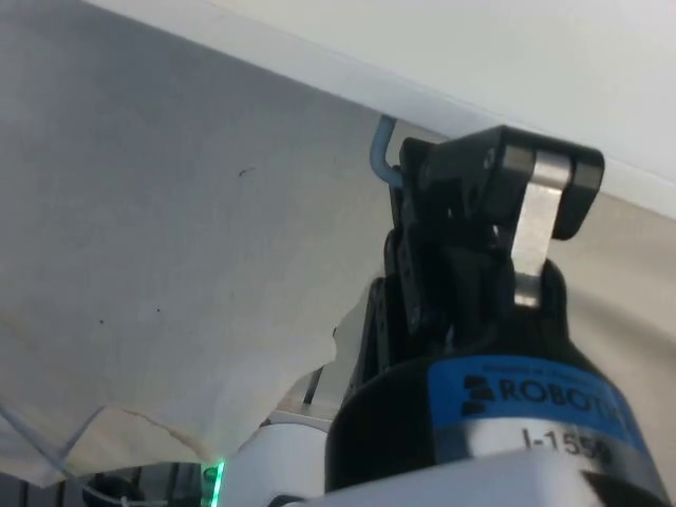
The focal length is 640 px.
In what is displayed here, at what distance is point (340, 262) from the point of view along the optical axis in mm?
611

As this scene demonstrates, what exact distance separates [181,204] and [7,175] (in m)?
0.149

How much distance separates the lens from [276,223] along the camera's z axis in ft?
1.941

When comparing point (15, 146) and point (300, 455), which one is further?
point (300, 455)

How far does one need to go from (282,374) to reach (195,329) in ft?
0.329

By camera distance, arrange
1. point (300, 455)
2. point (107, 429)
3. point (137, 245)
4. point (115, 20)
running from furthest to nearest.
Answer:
1. point (107, 429)
2. point (300, 455)
3. point (137, 245)
4. point (115, 20)

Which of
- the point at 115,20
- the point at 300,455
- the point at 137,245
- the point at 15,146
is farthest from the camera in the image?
the point at 300,455

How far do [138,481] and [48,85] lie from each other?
0.448 m

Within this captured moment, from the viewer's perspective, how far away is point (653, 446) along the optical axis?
28.46 inches

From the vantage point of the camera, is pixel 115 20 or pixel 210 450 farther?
pixel 210 450

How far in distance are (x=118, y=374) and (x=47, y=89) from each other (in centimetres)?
29.3

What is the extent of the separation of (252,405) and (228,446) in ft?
0.175

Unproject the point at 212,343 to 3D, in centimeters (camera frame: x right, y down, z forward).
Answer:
(-12.9, 8.0, 65.3)

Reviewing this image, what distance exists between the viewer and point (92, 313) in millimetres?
635

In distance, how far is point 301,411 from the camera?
0.684 meters

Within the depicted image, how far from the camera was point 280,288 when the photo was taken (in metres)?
0.624

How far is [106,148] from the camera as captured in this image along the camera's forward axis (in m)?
0.556

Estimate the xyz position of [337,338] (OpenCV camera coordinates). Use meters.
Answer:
(-0.003, 0.075, 0.652)

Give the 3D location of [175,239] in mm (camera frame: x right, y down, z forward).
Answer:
(-153, -24, 598)

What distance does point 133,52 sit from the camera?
518 mm

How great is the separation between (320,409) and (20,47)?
440mm

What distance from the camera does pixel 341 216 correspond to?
0.589m

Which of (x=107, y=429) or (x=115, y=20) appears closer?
(x=115, y=20)
